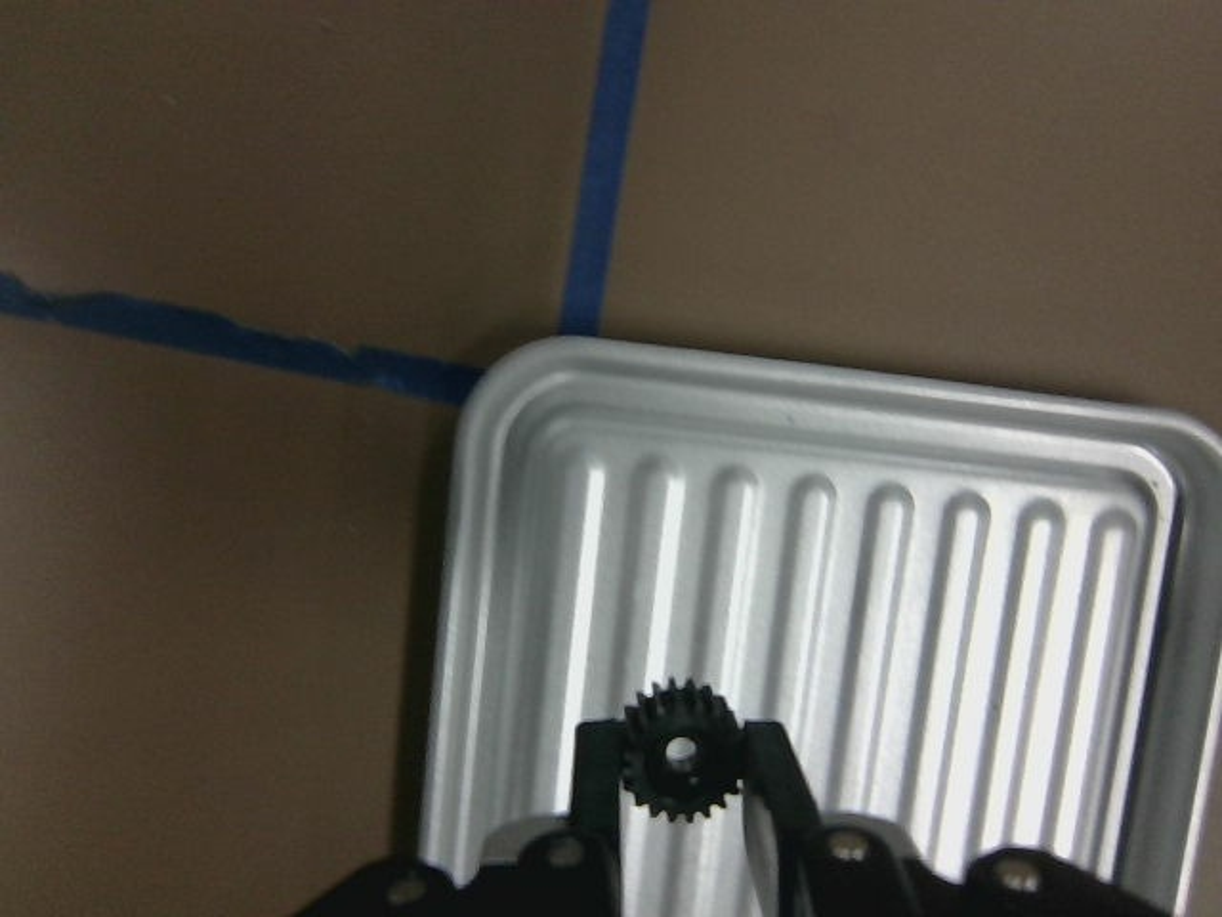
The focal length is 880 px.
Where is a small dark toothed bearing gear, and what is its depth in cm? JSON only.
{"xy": [684, 736], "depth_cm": 14.7}
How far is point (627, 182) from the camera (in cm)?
21.4
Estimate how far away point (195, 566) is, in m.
0.217
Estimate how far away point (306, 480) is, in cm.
21.7
